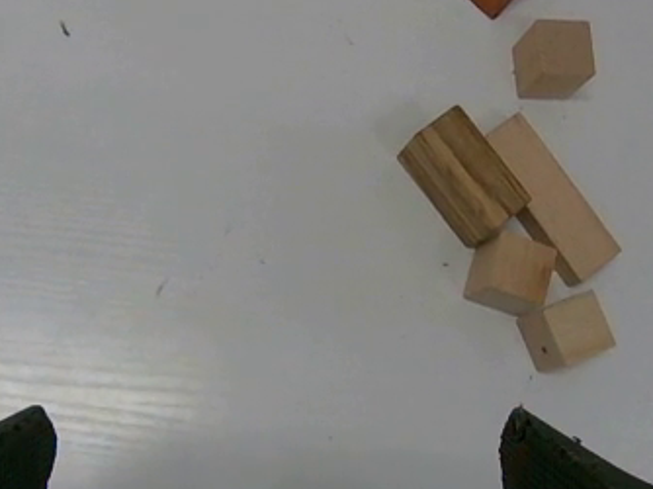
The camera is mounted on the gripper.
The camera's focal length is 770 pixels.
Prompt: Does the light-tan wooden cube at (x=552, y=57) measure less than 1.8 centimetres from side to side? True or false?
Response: False

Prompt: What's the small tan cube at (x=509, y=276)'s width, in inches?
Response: My estimate is 1.5 inches.

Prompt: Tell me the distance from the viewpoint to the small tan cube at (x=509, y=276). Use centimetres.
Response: 36.2 centimetres or so.

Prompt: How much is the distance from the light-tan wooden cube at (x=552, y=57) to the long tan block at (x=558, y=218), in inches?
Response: About 3.2 inches apart.

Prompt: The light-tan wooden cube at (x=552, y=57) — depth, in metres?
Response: Depth: 0.385 metres.

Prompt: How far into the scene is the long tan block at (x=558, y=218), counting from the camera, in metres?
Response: It's roughly 0.388 metres from the lens.

